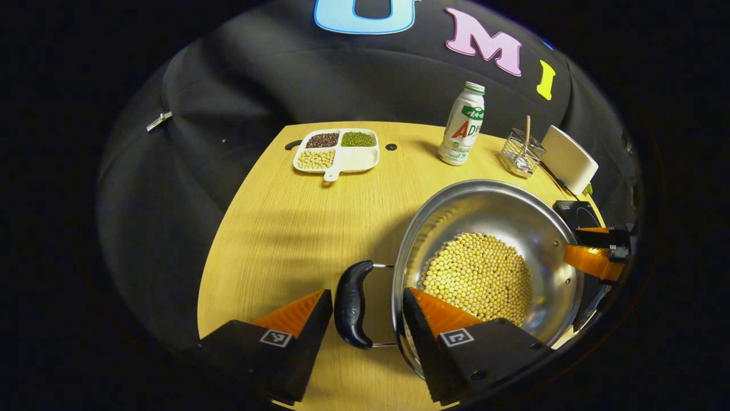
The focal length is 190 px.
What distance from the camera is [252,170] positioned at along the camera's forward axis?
316 millimetres

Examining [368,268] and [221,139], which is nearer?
[368,268]

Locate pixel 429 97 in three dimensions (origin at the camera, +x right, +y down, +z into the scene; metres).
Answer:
(0.210, -0.407, 0.457)

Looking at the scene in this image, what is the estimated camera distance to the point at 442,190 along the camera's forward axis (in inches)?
6.74

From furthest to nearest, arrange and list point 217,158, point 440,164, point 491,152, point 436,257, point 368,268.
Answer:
point 217,158, point 491,152, point 440,164, point 436,257, point 368,268

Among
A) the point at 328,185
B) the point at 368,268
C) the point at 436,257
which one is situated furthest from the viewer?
the point at 328,185

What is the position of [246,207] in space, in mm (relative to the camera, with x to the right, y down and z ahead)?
(-191, -4, 253)

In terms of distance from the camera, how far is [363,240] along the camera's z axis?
0.727ft

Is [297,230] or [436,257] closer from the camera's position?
[436,257]

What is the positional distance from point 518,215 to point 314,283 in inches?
11.27

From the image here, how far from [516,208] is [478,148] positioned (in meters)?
0.301

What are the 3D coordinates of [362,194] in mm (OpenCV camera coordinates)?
(-3, -25, 274)

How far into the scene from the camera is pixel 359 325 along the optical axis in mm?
97

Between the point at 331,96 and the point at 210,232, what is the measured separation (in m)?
0.618

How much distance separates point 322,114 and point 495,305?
620 millimetres

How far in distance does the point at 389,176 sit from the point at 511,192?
0.197m

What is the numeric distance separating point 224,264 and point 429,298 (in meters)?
0.248

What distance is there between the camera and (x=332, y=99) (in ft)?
1.421

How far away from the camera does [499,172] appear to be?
1.092 feet

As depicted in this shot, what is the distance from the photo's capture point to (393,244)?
220mm

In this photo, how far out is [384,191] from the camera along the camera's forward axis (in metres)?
0.280

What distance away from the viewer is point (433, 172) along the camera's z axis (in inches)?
12.53

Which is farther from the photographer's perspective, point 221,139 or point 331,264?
point 221,139
